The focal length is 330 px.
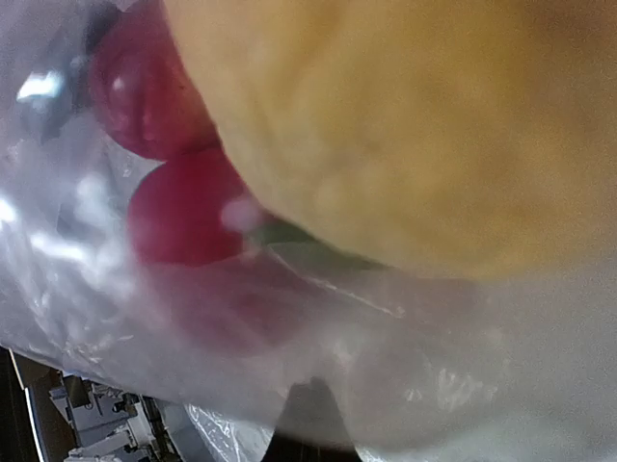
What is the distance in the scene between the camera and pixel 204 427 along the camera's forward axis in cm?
32.8

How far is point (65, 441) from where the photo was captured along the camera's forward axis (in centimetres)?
245.9

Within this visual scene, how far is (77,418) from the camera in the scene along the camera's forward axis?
2683 mm

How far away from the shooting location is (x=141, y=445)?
32.54 inches
